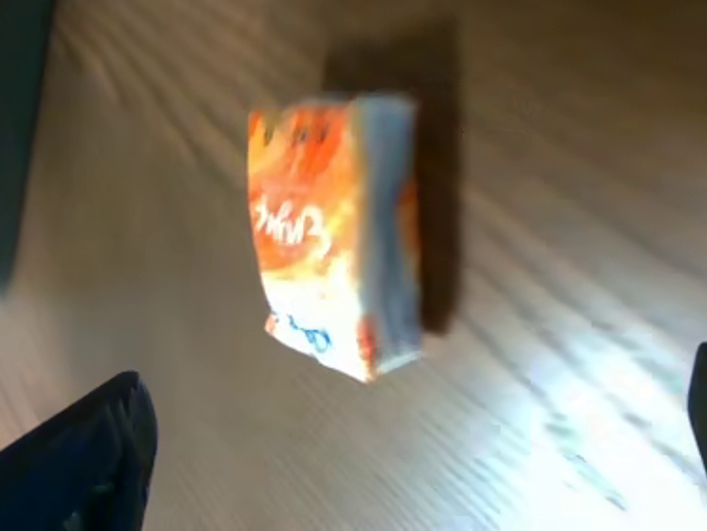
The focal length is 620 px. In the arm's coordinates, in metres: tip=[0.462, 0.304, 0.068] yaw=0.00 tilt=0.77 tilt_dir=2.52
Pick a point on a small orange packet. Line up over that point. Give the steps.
Small orange packet: pixel (330, 148)
Where the gripper would land: (585, 328)
Error right in the picture: about -0.049 m
Error up in the picture: about 0.043 m
Picture right, in the arm's axes = (cos(yaw), sin(yaw)) = (cos(0.00), sin(0.00)) = (1.000, 0.000)
Picture up, in the arm's axes = (-sin(yaw), cos(yaw)) = (0.000, 1.000)
Move = error right * picture right + error up * picture up = -0.049 * (1.000, 0.000) + 0.043 * (0.000, 1.000) = (-0.049, 0.043) m
New position = tip + move = (0.462, 0.304) + (-0.049, 0.043) = (0.413, 0.347) m
Length of the move = sqrt((-0.049)^2 + 0.043^2) = 0.065 m
Already lined up (within 0.02 m)? 0.065 >= 0.02, so no
